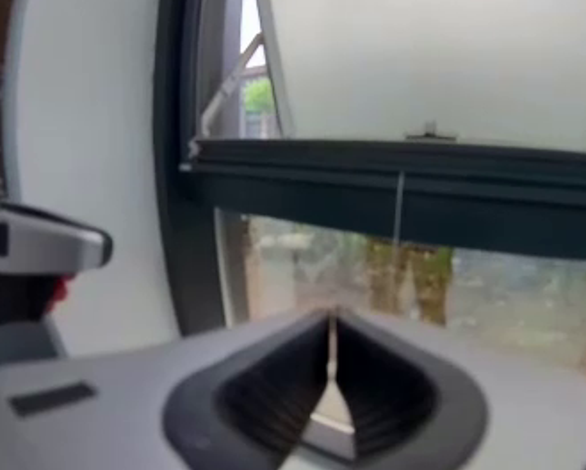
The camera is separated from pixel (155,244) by 553 mm.
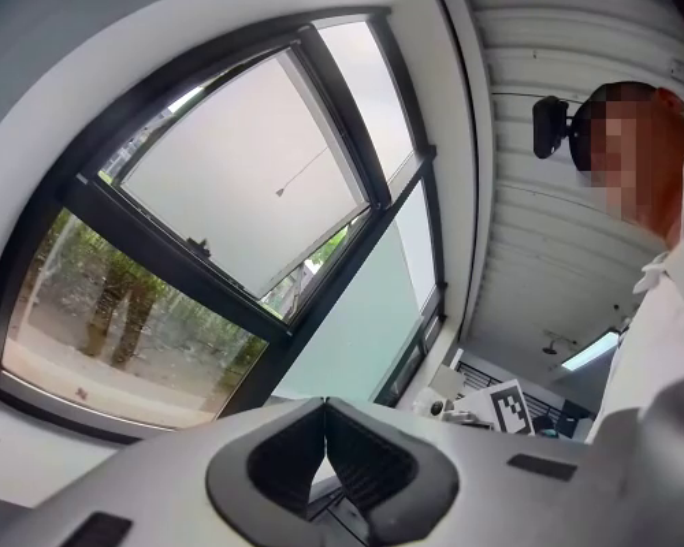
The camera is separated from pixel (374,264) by 1308 mm.
